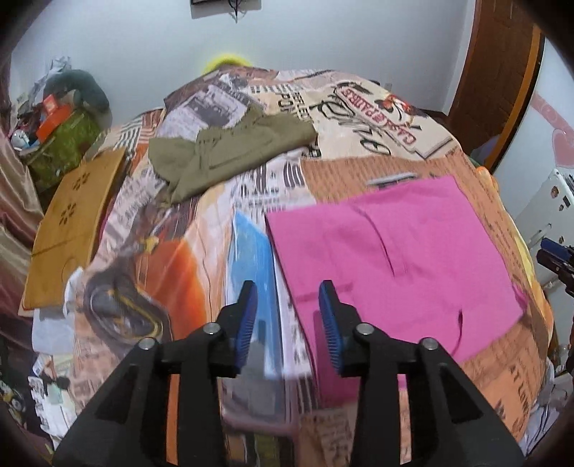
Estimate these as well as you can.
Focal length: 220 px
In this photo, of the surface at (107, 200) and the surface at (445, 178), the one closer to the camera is the surface at (445, 178).
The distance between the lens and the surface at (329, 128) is 410mm.
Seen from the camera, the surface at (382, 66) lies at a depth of 1269mm.
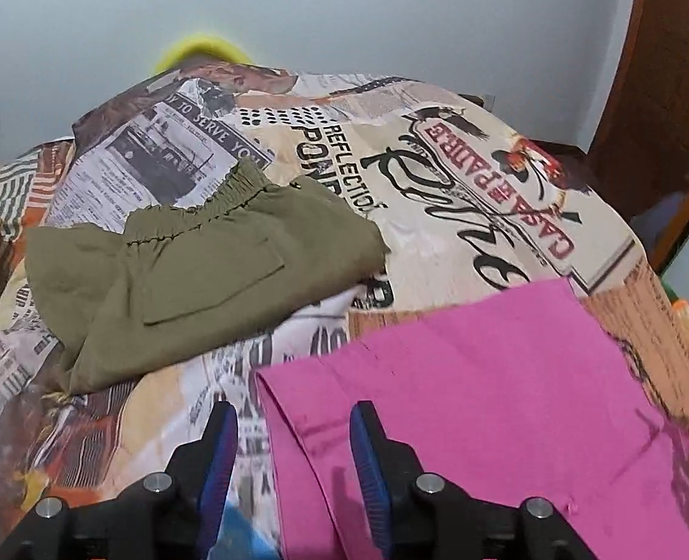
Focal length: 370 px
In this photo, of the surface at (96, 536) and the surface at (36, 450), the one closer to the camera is the surface at (96, 536).
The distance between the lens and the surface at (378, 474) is 80mm.
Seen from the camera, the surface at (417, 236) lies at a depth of 342mm.
